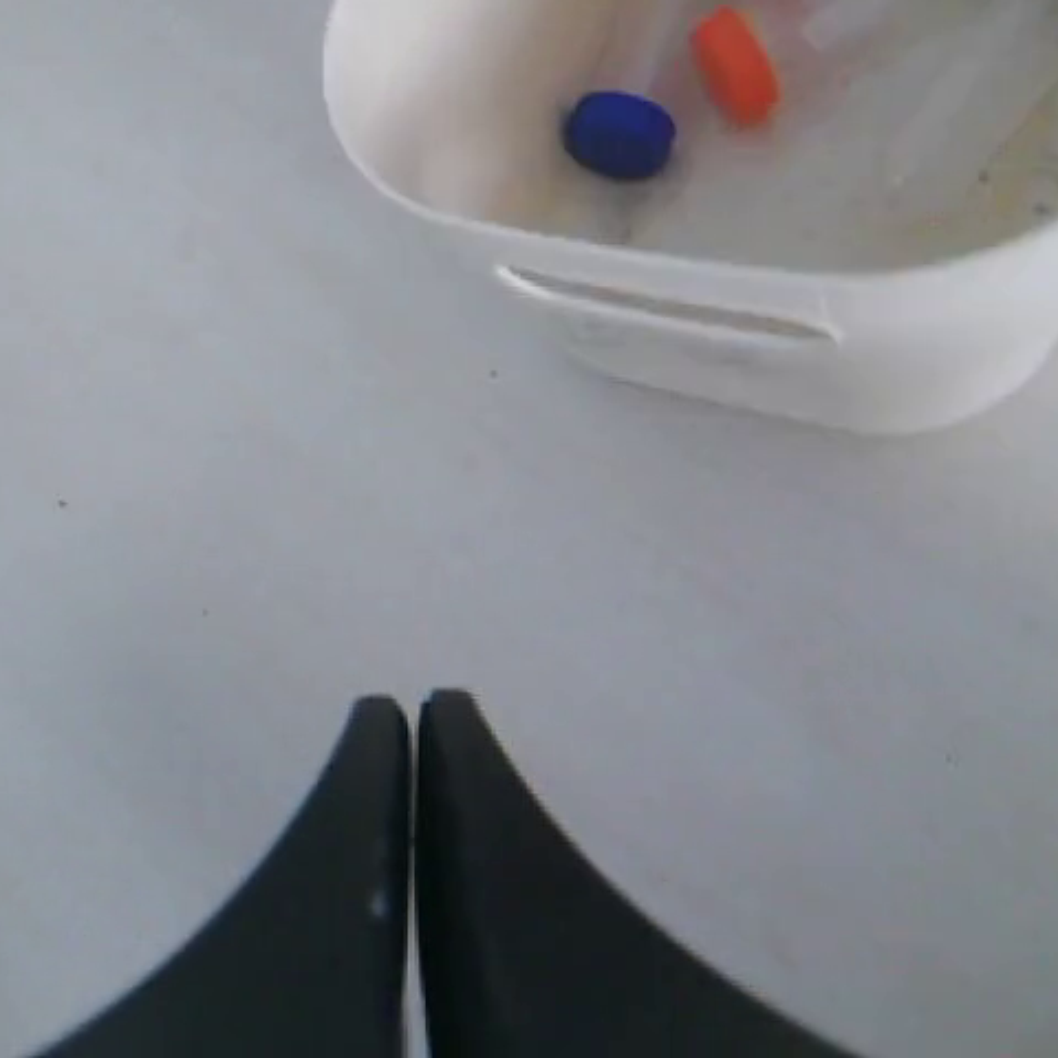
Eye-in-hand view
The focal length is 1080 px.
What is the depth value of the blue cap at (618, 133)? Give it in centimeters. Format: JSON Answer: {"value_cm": 34.4}
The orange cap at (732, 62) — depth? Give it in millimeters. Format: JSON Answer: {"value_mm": 348}
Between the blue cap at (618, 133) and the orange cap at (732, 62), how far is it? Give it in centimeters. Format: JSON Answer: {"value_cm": 4.4}
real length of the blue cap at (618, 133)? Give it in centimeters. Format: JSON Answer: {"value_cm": 3.7}
